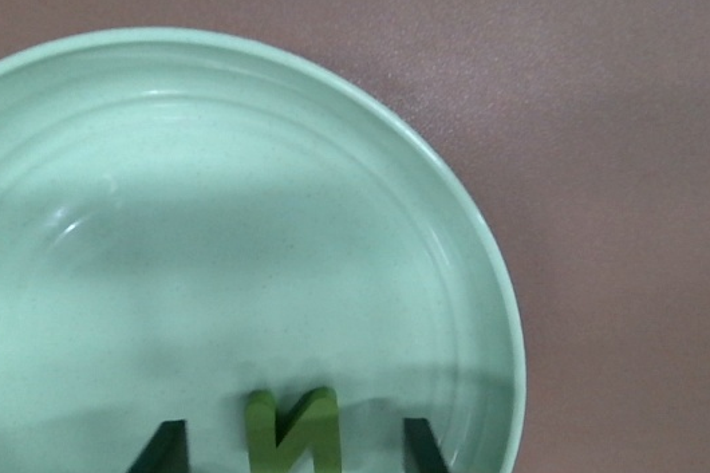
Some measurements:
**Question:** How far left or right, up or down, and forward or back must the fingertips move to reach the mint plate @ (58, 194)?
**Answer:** 6.9 cm to the left / 7.7 cm up / 0.1 cm back

